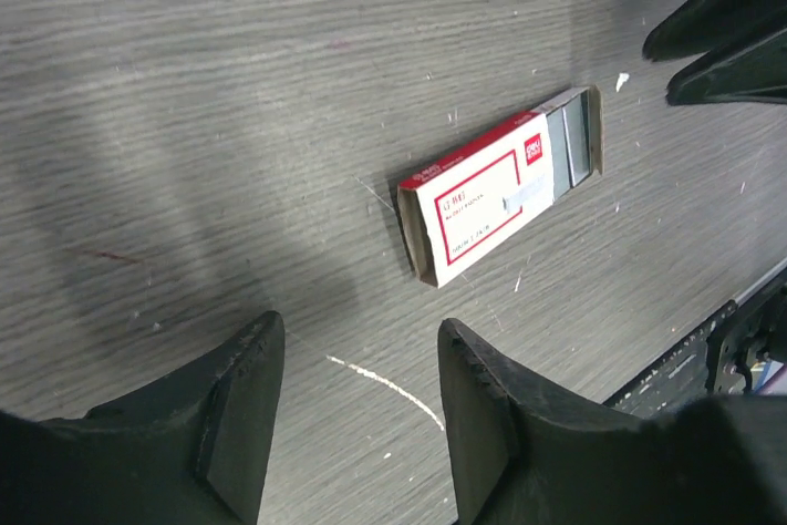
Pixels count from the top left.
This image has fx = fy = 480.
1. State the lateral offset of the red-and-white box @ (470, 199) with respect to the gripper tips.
right 3.9 cm
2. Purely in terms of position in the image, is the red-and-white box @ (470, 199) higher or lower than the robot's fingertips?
higher
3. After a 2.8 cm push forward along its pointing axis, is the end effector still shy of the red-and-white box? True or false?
true
